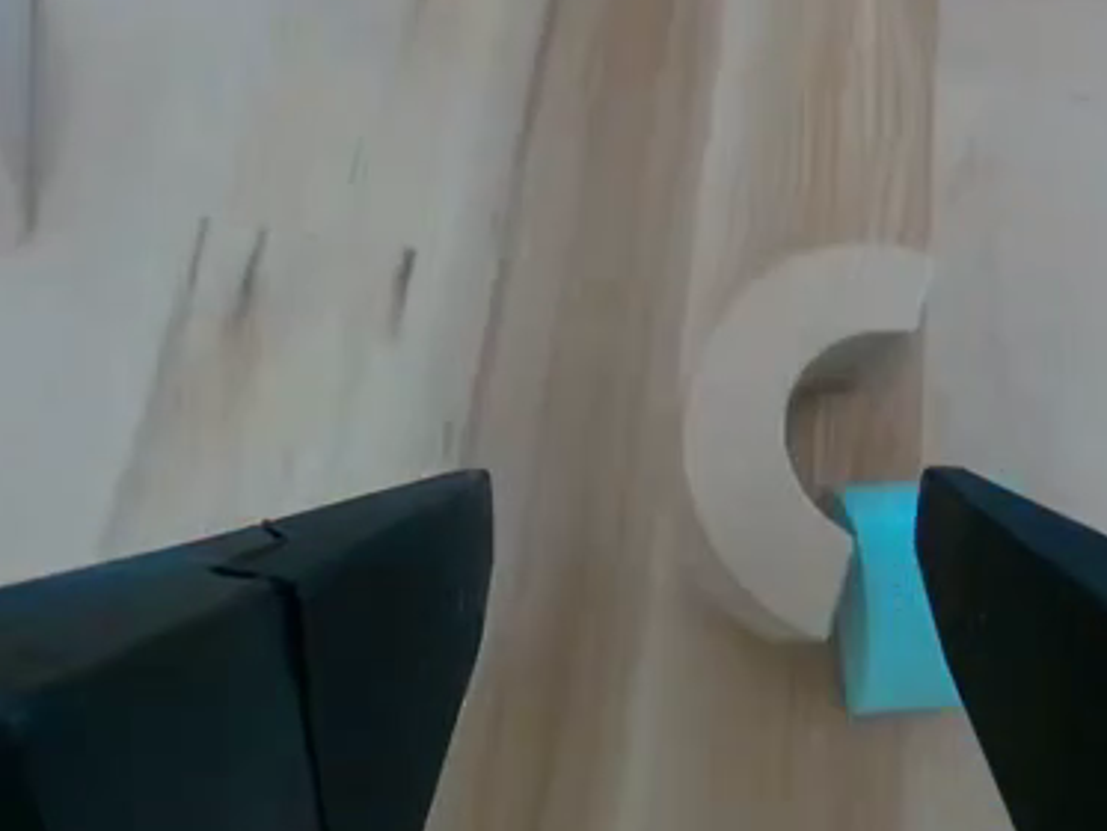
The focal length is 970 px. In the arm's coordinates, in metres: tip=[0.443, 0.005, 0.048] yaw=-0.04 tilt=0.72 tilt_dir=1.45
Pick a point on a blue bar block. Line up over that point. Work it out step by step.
Blue bar block: pixel (894, 675)
Where the gripper would land: (658, 577)
Gap right in the picture ≈ 0.034 m
Gap up in the picture ≈ -0.016 m
Picture right, in the arm's axes = (cos(yaw), sin(yaw)) = (cos(-0.04), sin(-0.04)) = (0.999, -0.040)
Picture up, in the arm's axes = (-sin(yaw), cos(yaw)) = (0.040, 0.999)
Move = gap right × picture right + gap up × picture up = 0.034 × (0.999, -0.040) + (-0.016) × (0.040, 0.999) = (0.033, -0.017) m
Goal = tip + move = (0.443, 0.005) + (0.033, -0.017) = (0.476, -0.012) m
Length of the move = √(0.033² + (-0.017)²) = 0.037 m
Lined up already (within 0.02 m)? 0.037 ≥ 0.02, so no
